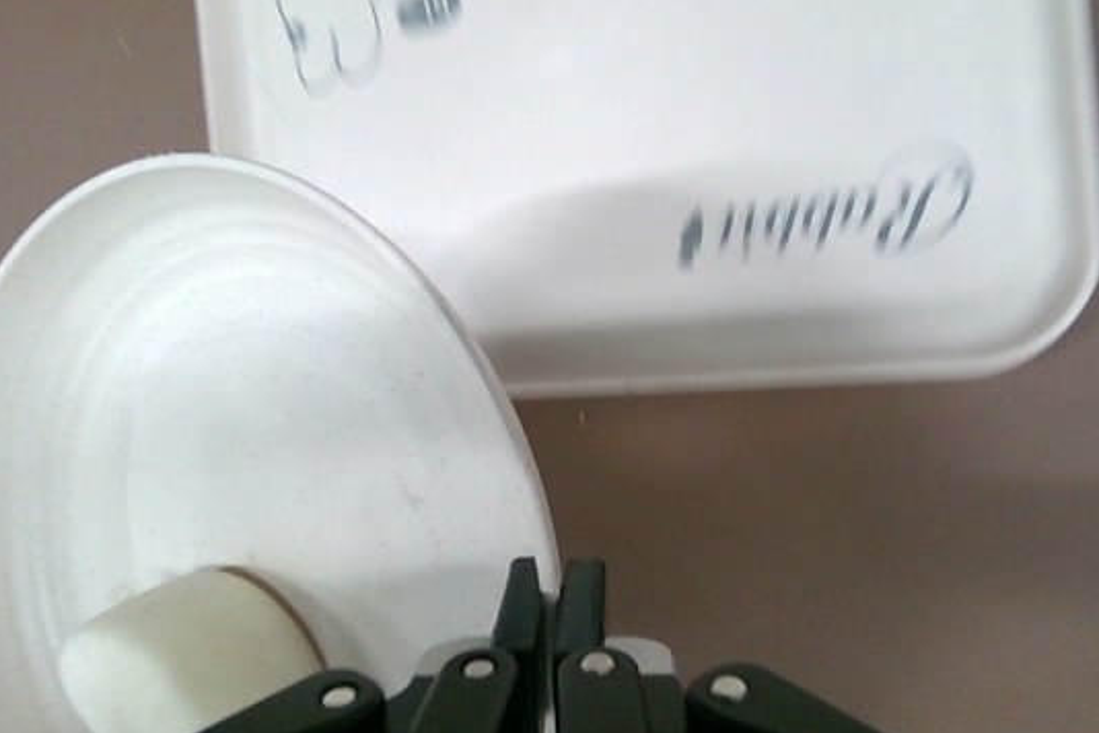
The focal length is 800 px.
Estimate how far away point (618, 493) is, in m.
0.269
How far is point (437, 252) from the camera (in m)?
0.290
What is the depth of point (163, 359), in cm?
19.3
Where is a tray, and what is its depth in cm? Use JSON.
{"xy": [727, 85], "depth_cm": 24.2}
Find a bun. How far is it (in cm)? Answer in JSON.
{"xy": [173, 649], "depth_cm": 19.4}
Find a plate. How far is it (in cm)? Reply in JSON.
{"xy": [235, 394], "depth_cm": 19.0}
